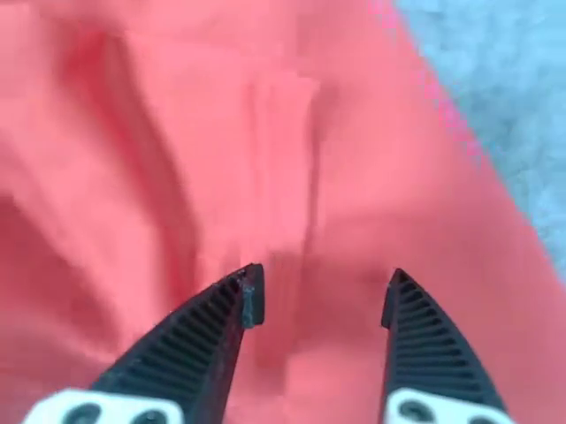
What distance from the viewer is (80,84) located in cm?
11.6

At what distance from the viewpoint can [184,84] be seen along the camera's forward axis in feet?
0.386

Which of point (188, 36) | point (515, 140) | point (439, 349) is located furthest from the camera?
point (515, 140)

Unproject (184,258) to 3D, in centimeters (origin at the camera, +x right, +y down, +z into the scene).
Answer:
(-3.6, 1.5, 13.4)

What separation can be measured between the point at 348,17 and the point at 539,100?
0.227ft

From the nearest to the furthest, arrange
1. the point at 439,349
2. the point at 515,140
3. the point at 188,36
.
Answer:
the point at 439,349
the point at 188,36
the point at 515,140

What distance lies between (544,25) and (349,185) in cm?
7.8

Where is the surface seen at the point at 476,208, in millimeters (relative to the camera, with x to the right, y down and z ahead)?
(61, -1, 133)

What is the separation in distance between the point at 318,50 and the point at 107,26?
0.060m

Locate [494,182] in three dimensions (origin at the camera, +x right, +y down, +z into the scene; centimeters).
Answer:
(6.8, -1.0, 13.5)

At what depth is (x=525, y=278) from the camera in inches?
5.60

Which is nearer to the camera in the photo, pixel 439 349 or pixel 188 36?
pixel 439 349

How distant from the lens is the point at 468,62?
126 millimetres

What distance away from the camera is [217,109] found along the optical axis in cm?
12.0

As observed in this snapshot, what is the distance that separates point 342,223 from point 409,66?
0.175 feet

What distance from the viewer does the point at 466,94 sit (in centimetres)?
12.9

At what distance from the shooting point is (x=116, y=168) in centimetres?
12.4

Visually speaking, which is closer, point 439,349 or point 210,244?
point 439,349

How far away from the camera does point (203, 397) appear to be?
7.8 centimetres

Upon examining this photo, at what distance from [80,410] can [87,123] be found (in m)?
0.082

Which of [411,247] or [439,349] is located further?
[411,247]

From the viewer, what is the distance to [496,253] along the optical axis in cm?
13.8

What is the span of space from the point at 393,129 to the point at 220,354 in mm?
83
